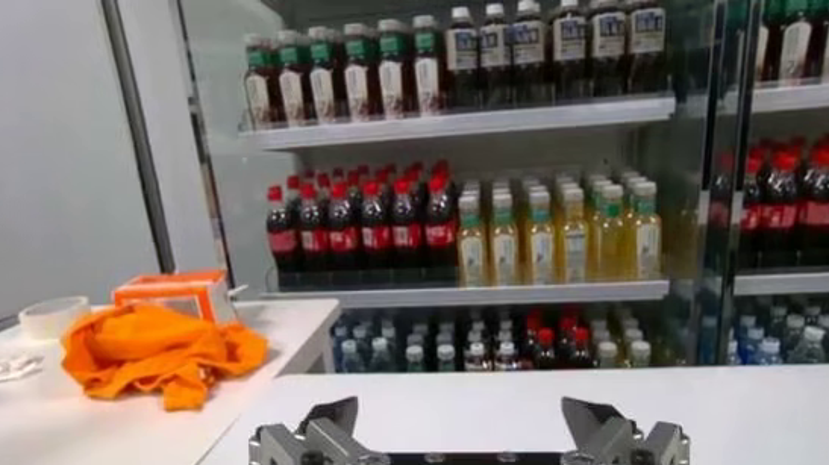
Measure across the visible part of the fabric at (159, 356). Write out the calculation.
Real size ~ 23.7 cm
Opposite edges: (61, 341), (251, 371)
Size in the image = sqrt((251 - 61)**2 + (371 - 341)**2) = 192 px
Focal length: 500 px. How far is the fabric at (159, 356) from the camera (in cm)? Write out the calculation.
Depth = focal length * real size / size in the image = 500 * 23.7 / 192 = 61.7 cm
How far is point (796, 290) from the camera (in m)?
0.988
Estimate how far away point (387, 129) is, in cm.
100.0
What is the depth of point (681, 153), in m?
0.938
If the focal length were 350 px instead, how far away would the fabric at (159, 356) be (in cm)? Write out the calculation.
Depth = focal length * real size / size in the image = 350 * 23.7 / 192 = 43.2 cm
